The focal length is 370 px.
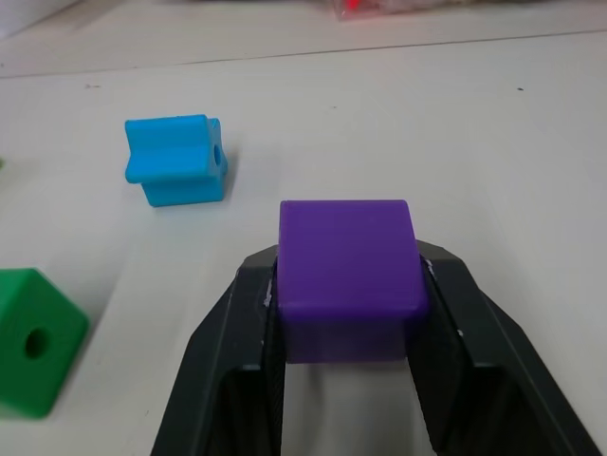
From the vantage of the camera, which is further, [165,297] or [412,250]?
[165,297]

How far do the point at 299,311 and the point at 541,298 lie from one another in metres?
0.069

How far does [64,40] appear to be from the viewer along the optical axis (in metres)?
0.276

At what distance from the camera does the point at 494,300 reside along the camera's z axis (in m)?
0.093

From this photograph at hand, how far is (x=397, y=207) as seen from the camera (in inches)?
3.21

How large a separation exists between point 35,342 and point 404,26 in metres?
0.248

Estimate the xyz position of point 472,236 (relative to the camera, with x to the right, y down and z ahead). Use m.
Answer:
(0.052, 0.003, 0.114)

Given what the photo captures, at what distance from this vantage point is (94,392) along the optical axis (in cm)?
9.1

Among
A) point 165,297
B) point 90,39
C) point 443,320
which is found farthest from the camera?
point 90,39

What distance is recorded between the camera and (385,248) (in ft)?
0.247

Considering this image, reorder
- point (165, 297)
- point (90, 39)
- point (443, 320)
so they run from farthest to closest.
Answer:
point (90, 39), point (165, 297), point (443, 320)

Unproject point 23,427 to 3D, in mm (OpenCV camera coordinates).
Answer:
(-66, 48, 87)

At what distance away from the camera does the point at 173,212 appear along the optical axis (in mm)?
133

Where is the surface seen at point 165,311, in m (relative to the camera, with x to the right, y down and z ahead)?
(-0.039, 0.024, 0.106)

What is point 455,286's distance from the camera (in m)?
0.067

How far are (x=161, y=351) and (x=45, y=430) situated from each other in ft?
0.097

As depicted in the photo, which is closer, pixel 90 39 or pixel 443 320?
pixel 443 320

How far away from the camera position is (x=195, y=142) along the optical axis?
0.430 ft

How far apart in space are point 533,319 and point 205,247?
9.5cm

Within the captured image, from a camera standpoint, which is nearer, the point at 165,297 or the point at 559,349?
the point at 559,349

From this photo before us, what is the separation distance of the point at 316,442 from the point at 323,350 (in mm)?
19

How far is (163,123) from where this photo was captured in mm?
127

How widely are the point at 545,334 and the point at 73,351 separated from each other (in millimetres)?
122
